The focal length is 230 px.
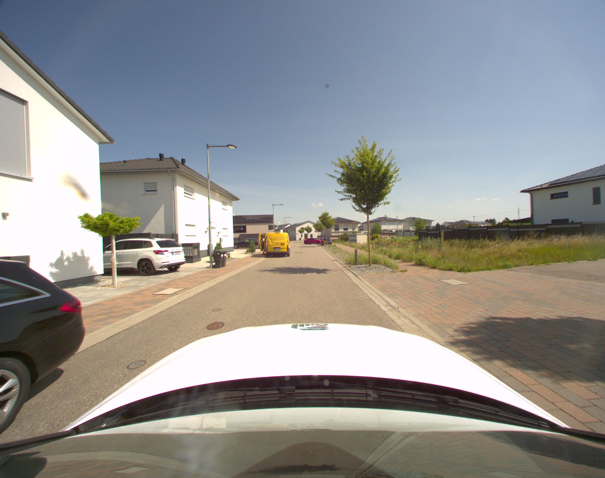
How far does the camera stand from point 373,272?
30.6ft

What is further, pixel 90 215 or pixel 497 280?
pixel 90 215

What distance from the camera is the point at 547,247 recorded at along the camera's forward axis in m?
10.9

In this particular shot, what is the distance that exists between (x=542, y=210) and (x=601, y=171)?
5663 mm

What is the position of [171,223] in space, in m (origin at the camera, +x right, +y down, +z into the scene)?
(-8.67, -0.88, 14.50)

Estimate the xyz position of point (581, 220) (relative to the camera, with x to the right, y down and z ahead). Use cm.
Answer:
(2927, -179, 2416)

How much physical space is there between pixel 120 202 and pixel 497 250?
2198 cm

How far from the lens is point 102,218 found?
7171 mm

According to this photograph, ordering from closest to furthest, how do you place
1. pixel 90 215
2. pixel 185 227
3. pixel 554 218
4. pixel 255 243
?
pixel 90 215, pixel 185 227, pixel 255 243, pixel 554 218

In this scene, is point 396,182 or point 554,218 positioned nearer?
point 396,182

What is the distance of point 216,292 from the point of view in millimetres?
6656

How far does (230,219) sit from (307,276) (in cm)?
1776

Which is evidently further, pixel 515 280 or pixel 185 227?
pixel 185 227

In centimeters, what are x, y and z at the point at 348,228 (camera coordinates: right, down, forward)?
(1426, -311, 7659)

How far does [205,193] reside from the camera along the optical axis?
60.8ft

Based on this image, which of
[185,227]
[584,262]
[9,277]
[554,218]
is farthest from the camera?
[554,218]

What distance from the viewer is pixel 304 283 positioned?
7.72 metres

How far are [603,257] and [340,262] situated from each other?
470 inches

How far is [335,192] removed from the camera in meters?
10.6

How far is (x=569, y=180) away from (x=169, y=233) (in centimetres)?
3983

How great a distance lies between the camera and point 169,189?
14474 millimetres

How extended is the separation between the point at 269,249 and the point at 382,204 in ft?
34.0

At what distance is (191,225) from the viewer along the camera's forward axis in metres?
16.3
